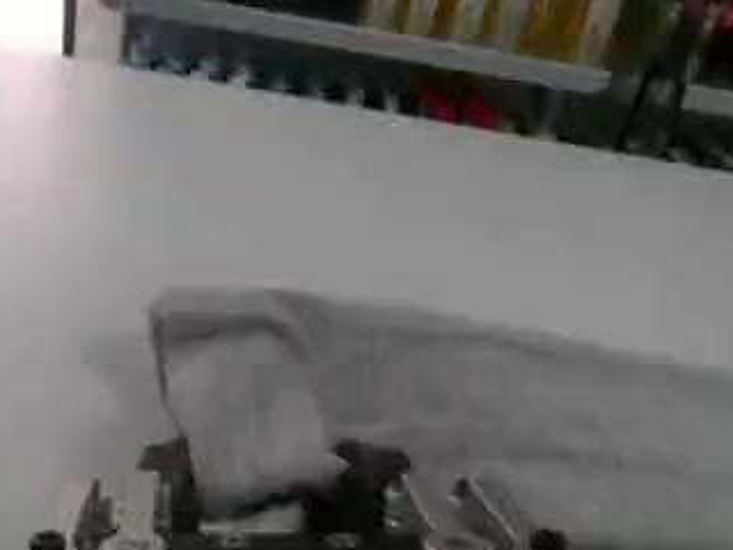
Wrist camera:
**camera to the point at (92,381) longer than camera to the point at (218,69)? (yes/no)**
no

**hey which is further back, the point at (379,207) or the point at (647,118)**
the point at (647,118)

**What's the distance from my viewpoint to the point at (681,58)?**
about 1.27 m

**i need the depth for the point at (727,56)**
about 1.31 m

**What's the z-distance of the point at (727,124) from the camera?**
about 1.47 m

